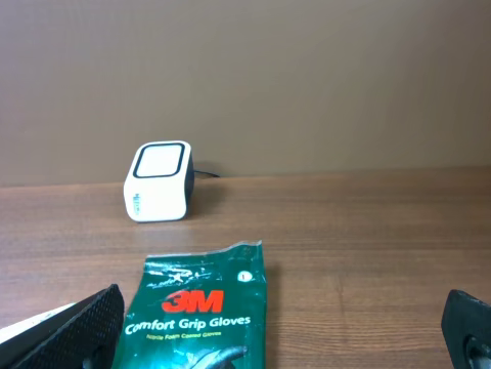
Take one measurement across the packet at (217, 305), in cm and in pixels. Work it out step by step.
Physical size ≈ 13.1 cm
Edges: (131, 305), (265, 305)
Size in pixels = 265 − 131 = 134 px
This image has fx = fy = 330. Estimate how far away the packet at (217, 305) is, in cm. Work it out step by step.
Depth = focal length × physical size ÷ size in pixels = 330 × 13.1 ÷ 134 = 32.3 cm
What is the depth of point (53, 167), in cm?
62.6
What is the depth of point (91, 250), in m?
0.436
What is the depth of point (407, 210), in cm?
49.4
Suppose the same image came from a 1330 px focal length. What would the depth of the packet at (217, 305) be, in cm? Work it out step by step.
Depth = focal length × physical size ÷ size in pixels = 1330 × 13.1 ÷ 134 = 130.0 cm
